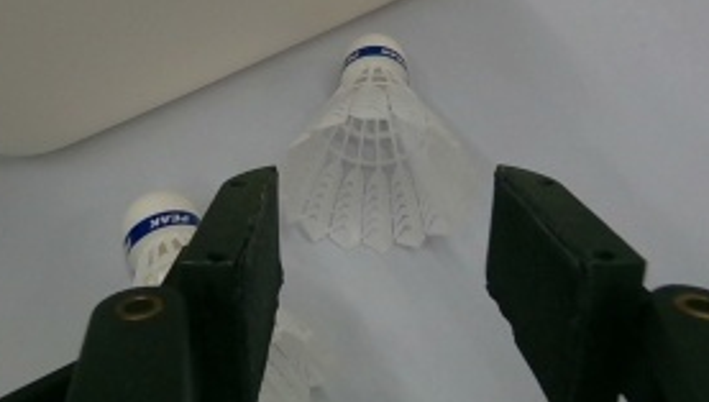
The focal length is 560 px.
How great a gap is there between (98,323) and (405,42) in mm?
199

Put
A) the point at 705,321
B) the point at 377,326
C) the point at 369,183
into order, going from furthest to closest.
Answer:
the point at 369,183 > the point at 377,326 > the point at 705,321

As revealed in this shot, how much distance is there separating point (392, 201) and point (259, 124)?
6.0cm

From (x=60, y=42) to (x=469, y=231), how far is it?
0.486ft

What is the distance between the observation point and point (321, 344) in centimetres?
18.5

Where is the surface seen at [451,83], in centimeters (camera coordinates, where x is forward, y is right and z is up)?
(23.3, 4.1, 5.0)

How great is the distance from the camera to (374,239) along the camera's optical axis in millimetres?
201

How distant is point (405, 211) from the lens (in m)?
0.206

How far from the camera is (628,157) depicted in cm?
22.5

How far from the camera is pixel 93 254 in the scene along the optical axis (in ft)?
0.625

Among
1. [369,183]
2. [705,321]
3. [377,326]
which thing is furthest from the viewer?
[369,183]

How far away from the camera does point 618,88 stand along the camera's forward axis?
0.239m

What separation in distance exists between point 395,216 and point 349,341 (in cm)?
4.8

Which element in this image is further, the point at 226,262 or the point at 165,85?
the point at 165,85

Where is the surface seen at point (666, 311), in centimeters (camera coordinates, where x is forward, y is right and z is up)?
(6.8, 3.8, -1.3)

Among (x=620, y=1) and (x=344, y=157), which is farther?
(x=620, y=1)

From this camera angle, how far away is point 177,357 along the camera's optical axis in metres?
0.062

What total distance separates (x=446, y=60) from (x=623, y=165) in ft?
0.272

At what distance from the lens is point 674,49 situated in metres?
0.250

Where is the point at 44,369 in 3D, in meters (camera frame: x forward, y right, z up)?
(0.174, -0.098, -0.053)

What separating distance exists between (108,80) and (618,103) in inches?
7.89

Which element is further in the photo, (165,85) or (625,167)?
(625,167)

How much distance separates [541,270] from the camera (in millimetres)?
83
